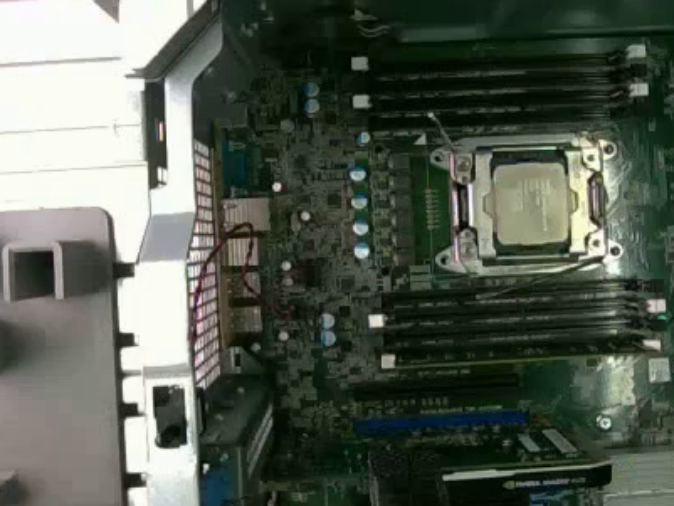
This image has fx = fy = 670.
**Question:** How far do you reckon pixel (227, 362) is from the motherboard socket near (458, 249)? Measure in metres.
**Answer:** approx 0.127 m

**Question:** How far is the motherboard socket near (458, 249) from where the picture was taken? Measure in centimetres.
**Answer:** That's 31.1 cm.

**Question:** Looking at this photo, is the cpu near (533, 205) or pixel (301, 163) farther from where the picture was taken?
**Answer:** It would be pixel (301, 163).

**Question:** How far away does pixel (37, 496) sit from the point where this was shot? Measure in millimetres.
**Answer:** It's 381 mm away.

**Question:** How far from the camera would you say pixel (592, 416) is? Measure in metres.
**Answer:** Roughly 0.301 m from the viewpoint.

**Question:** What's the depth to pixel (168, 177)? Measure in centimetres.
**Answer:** I'd estimate 17.4 cm.

